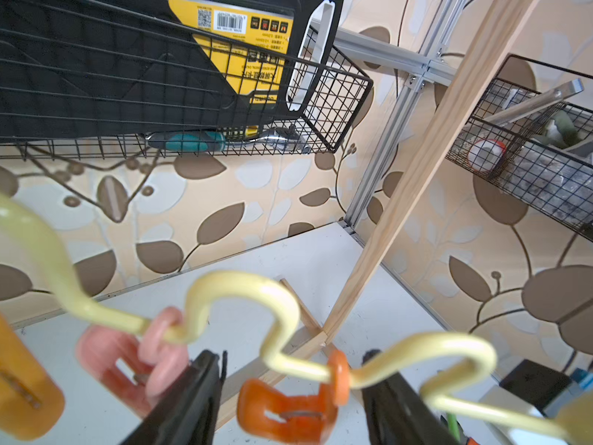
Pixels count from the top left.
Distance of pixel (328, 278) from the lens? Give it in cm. 58.1 cm
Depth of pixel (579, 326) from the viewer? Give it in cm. 45.7 cm
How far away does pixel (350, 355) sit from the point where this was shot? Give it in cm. 45.6 cm
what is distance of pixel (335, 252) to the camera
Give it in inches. 25.7 in
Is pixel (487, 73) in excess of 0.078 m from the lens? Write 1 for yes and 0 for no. 1
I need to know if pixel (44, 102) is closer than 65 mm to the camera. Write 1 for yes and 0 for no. 0
